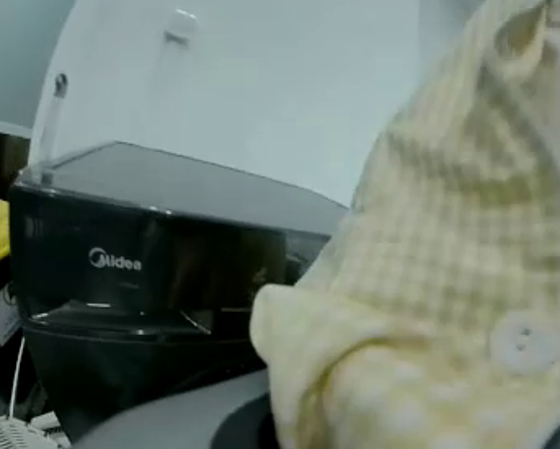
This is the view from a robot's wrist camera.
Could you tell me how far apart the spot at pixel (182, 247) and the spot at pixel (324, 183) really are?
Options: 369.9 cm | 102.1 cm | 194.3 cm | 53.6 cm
102.1 cm
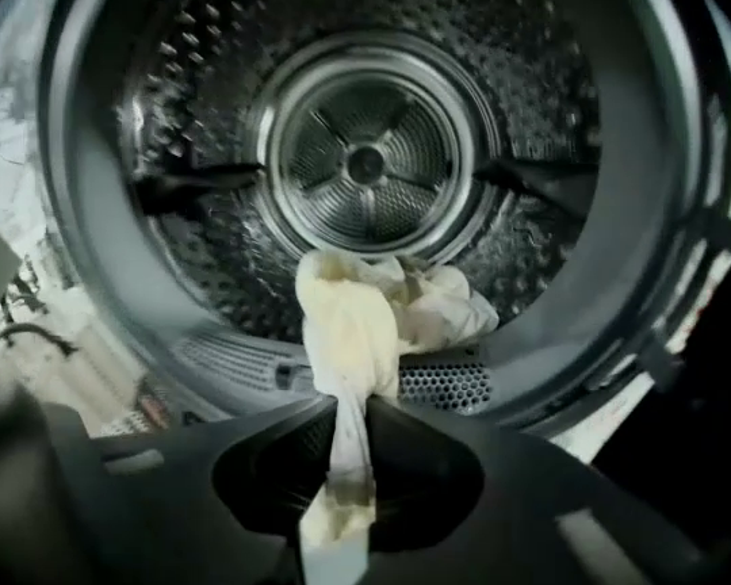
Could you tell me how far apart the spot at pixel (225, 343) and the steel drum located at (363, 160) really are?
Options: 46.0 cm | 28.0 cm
46.0 cm
